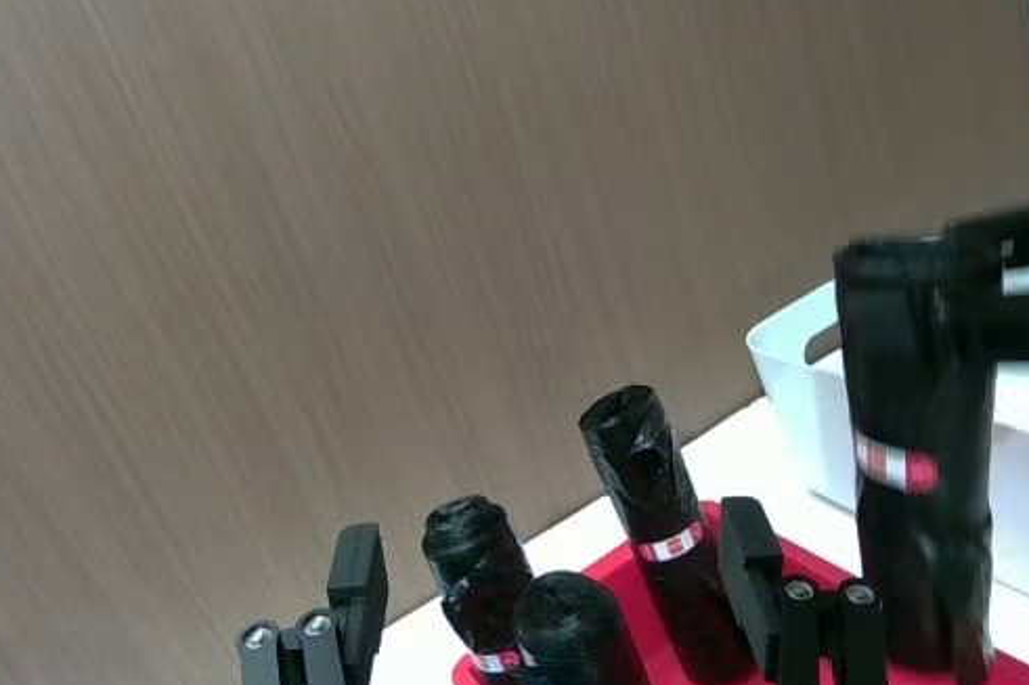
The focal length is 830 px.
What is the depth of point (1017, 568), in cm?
43.2
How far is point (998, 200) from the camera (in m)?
0.810
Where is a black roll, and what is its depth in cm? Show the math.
Pixel: (577, 644)
Endpoints: (518, 642), (632, 639)
Span in pixels = sqrt((632 - 518)^2 + (642 - 639)^2) = 114 px
Physical span: about 4.0 cm
Distance from the camera = focal length * physical span / span in pixels = 830 * 4.0 / 114 = 29.1 cm
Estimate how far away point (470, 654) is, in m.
0.395
